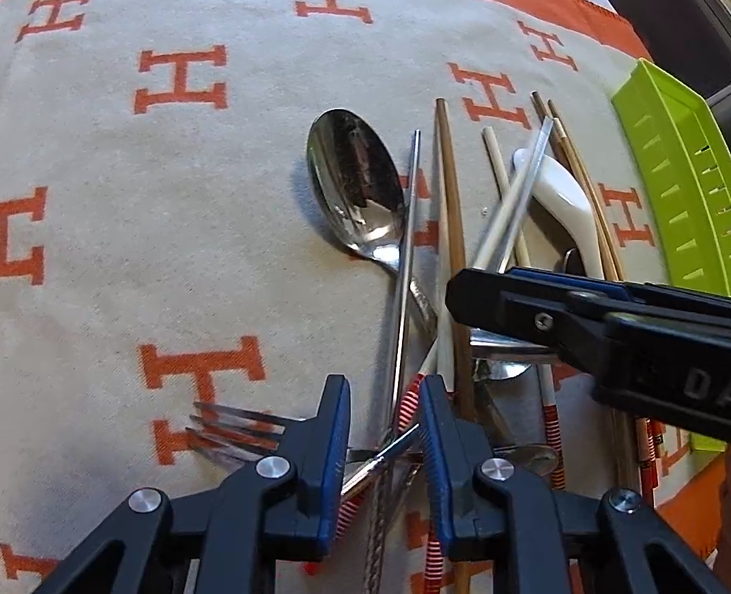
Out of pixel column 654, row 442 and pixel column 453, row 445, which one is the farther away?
Pixel column 654, row 442.
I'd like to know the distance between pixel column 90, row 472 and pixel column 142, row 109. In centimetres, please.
16.0 centimeters.
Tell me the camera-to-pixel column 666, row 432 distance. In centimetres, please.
20.9 centimeters.
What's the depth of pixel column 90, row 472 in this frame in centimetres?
12.5 centimeters.
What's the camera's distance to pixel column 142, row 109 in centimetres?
16.4 centimeters.
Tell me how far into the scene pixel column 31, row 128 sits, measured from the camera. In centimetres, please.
14.4 centimeters.
